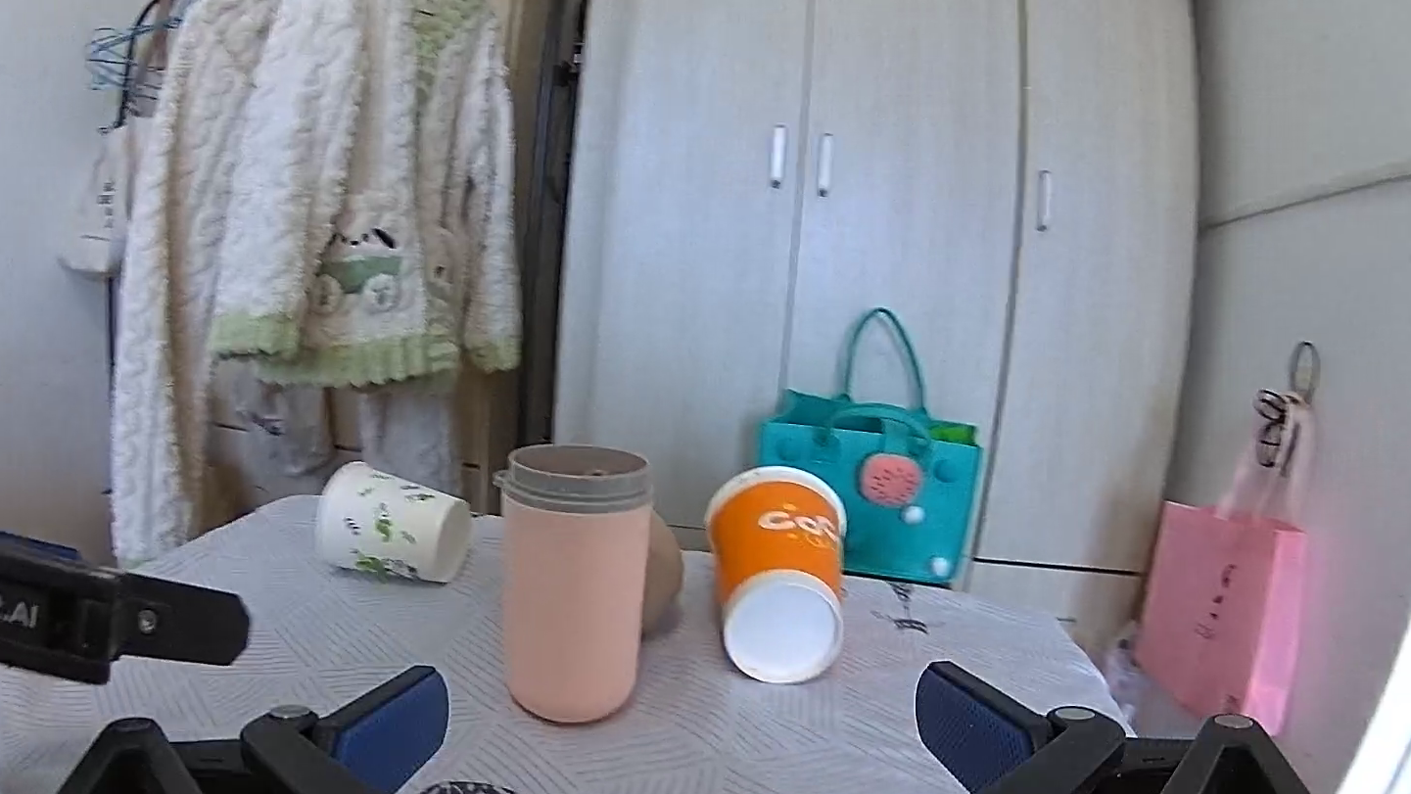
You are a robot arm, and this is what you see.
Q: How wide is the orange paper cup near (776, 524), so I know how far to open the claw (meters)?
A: 0.066 m
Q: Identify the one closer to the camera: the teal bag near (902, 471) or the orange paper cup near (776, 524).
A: the orange paper cup
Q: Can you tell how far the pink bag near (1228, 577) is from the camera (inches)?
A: 29.3 in
